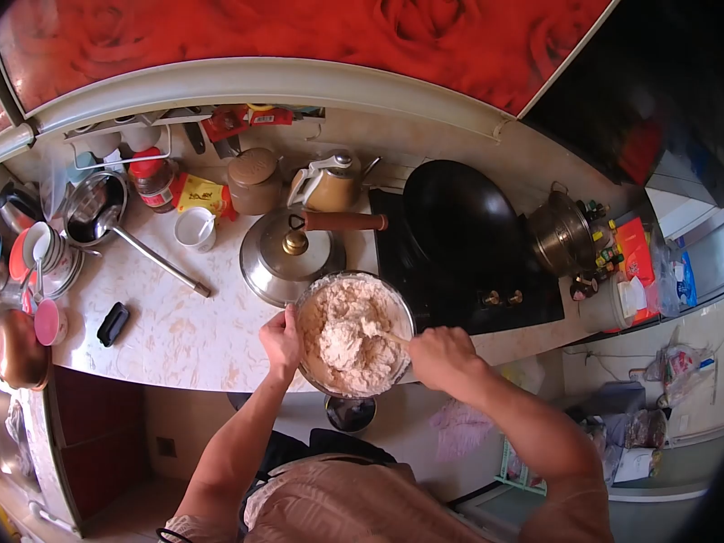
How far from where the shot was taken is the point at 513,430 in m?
0.254

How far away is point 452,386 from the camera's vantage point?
0.306 meters

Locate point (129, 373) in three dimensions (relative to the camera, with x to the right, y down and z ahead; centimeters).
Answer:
(-51.8, 23.3, 43.1)

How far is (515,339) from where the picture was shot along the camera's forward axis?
26.32 inches

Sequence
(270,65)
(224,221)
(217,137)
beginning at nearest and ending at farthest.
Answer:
(270,65) < (217,137) < (224,221)

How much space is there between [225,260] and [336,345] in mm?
313

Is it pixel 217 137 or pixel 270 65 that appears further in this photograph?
pixel 217 137

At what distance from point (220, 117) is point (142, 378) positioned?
559 mm

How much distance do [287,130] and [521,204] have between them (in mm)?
736

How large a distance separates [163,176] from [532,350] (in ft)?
3.458

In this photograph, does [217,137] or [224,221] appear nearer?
[217,137]

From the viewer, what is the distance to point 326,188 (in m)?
0.585

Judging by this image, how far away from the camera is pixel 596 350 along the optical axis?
0.899 metres

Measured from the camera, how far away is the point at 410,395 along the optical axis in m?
1.173

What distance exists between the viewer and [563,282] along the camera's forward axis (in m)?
0.727

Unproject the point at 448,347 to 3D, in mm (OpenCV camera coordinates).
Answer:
(111, 96, 333)

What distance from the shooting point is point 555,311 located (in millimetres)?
815

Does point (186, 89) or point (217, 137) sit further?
point (217, 137)

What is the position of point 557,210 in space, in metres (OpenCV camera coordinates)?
(0.532, -0.162, 0.604)

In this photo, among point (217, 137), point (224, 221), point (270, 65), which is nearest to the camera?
point (270, 65)

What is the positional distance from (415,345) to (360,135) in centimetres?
48.5

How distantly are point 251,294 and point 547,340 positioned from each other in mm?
818

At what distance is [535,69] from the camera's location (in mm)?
127
